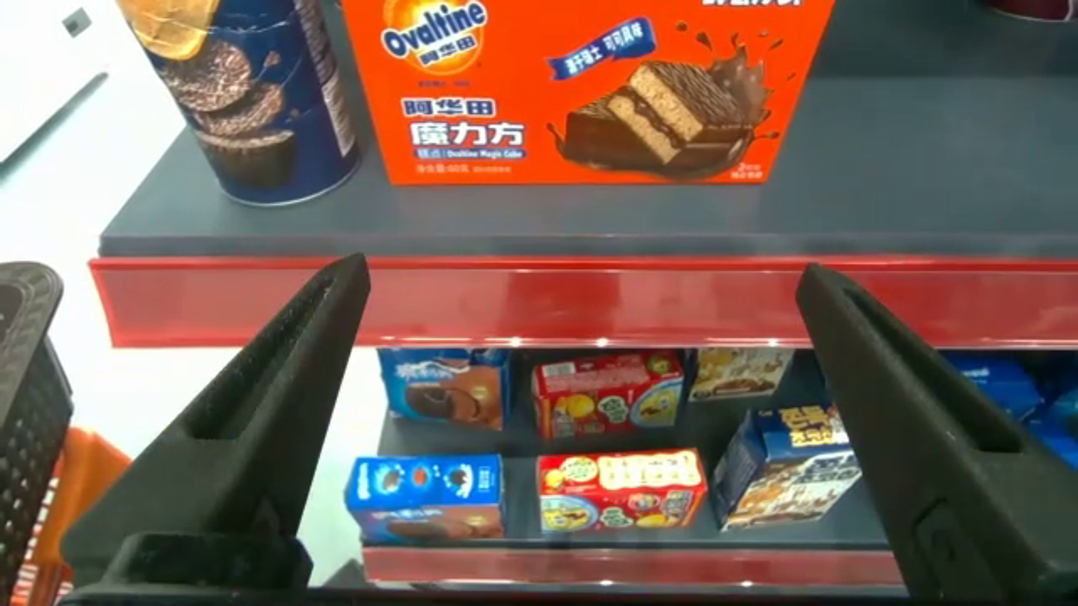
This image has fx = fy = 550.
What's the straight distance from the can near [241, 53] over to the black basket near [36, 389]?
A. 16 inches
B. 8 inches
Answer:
B
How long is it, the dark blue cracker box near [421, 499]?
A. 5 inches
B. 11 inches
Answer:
A
